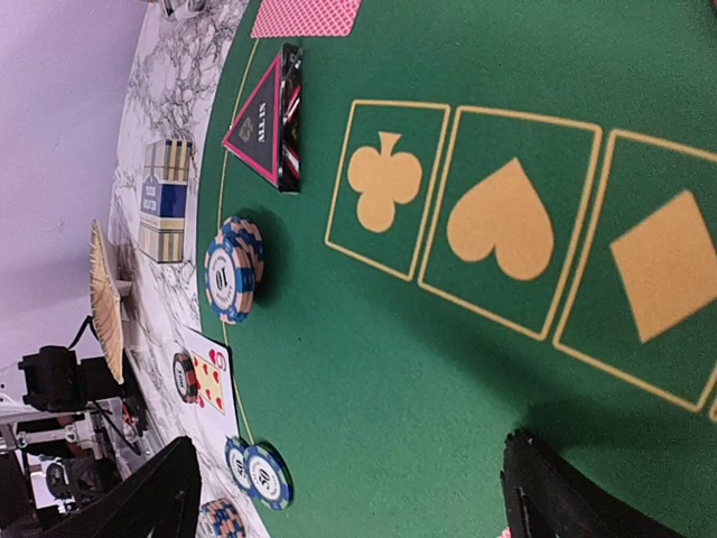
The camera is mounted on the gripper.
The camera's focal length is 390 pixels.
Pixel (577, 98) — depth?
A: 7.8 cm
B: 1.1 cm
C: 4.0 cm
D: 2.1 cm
A

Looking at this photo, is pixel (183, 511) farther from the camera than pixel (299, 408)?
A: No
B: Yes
A

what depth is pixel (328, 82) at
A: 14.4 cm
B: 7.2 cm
A

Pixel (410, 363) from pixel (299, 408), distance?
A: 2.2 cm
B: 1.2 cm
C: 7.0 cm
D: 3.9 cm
C

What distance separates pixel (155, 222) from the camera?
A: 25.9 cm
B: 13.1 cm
A

